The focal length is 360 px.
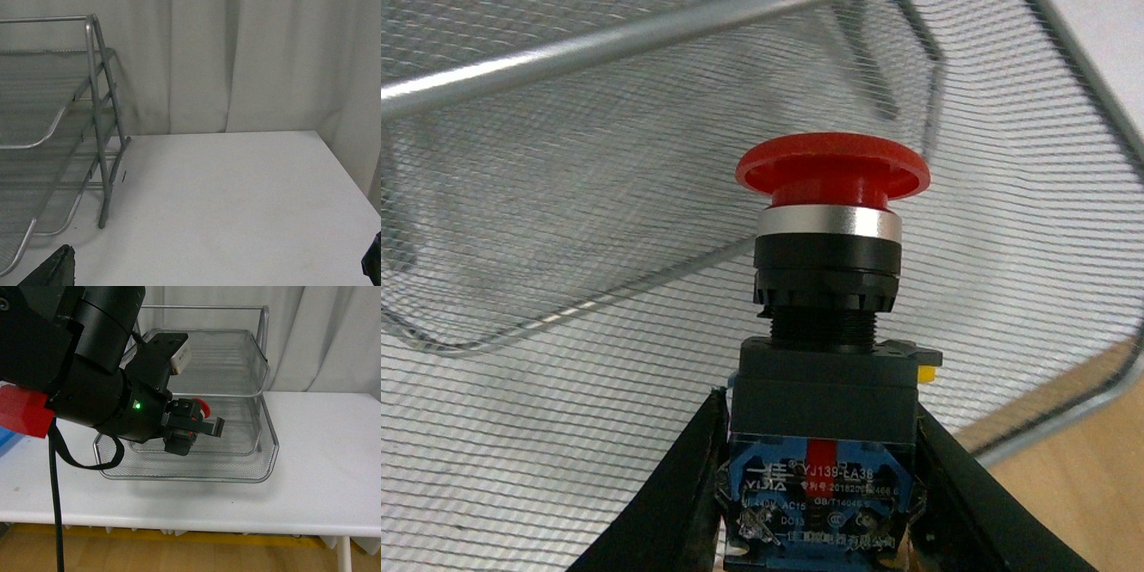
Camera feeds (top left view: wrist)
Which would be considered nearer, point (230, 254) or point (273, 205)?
point (230, 254)

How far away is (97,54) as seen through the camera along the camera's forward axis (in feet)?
2.03

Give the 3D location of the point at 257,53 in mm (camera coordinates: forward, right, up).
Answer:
(665, 120, 160)

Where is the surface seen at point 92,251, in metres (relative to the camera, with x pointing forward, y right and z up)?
(0.455, -0.127, -0.140)

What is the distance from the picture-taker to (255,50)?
661mm

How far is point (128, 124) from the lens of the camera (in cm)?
72.8

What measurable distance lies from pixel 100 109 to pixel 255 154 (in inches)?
12.06

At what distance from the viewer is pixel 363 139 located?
26.88 inches

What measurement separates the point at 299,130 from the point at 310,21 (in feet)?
0.71

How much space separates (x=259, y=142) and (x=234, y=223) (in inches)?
9.64

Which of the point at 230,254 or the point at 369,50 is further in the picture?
the point at 369,50

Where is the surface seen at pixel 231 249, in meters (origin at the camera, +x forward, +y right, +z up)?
(0.459, 0.052, -0.137)

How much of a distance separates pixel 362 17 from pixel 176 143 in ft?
1.29

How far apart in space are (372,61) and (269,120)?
0.21m

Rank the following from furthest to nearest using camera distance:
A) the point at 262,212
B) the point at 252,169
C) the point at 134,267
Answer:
the point at 252,169 > the point at 262,212 > the point at 134,267

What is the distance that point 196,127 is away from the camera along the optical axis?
73.8 cm

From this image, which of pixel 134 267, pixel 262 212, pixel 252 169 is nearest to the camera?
pixel 134 267

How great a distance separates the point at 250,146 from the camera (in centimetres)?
69.6

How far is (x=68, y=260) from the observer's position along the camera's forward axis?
92 mm

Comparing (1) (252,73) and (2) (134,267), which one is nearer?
(2) (134,267)

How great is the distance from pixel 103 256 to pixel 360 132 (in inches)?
20.30

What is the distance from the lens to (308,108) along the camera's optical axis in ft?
2.39

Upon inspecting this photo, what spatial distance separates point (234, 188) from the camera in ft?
1.90
